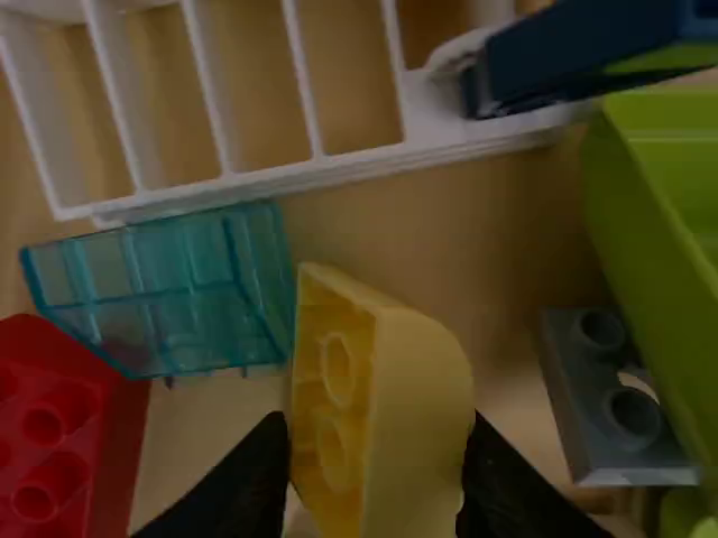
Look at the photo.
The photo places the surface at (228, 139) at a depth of 8.5 cm.
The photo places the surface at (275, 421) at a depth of 8.5 cm.
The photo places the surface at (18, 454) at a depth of 8.4 cm.
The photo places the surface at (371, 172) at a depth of 8.6 cm.
